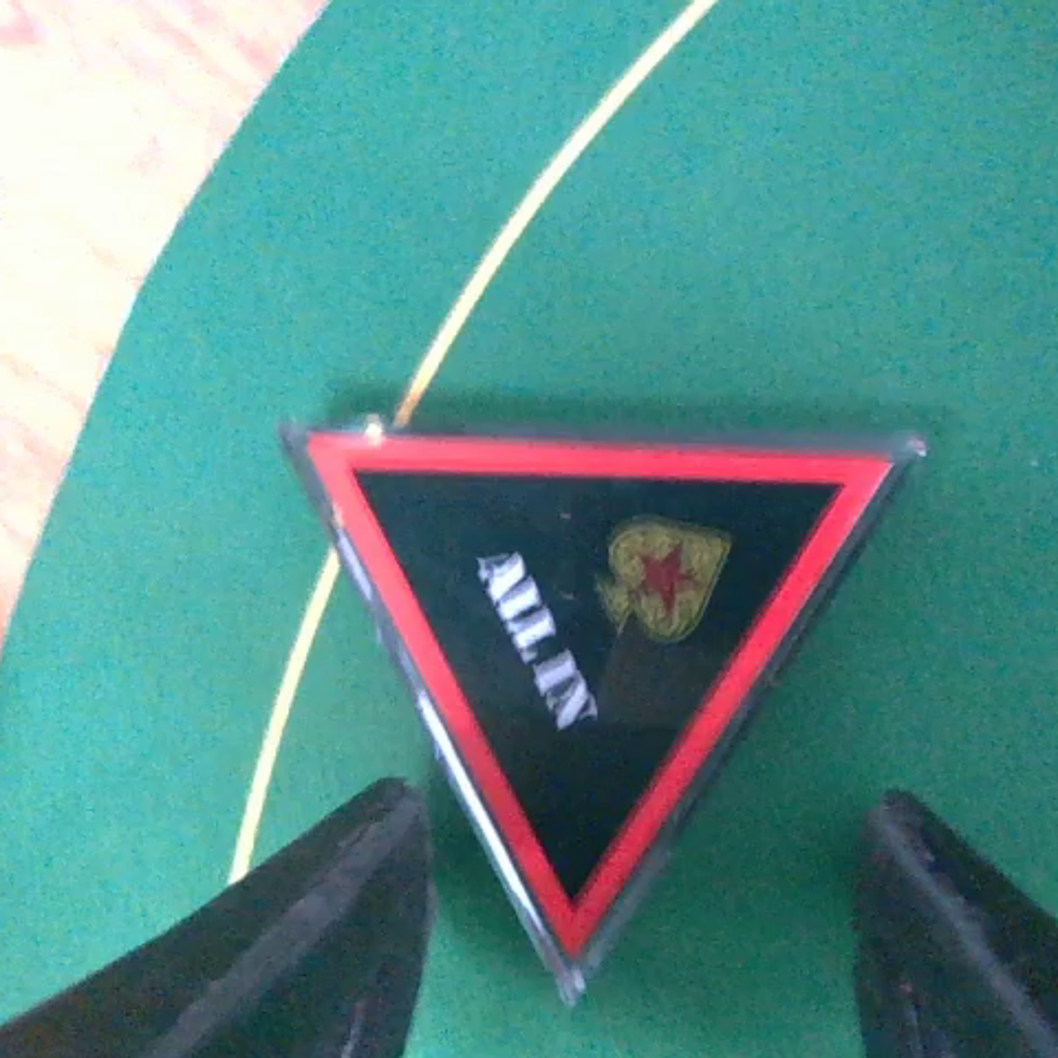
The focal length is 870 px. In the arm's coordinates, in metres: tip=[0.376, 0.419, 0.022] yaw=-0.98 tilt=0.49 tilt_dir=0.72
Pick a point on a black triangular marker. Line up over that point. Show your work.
Black triangular marker: pixel (589, 600)
Going straight down, the gripper lands at: (652, 833)
Error right in the image: about -0.007 m
Error up in the image: about 0.026 m
Image right, in the arm's axes = (cos(yaw), sin(yaw)) = (cos(-0.98), sin(-0.98)) = (0.557, -0.830)
Image up, in the arm's axes = (-sin(yaw), cos(yaw)) = (0.830, 0.557)
Move = error right * image right + error up * image up = -0.007 * (0.557, -0.830) + 0.026 * (0.830, 0.557) = (0.018, 0.020) m
Target = tip + move = (0.376, 0.419) + (0.018, 0.020) = (0.394, 0.439) m
Length of the move = sqrt(0.018^2 + 0.020^2) = 0.027 m
Lined up before moving (within 0.02 m)? 0.027 >= 0.02, so no
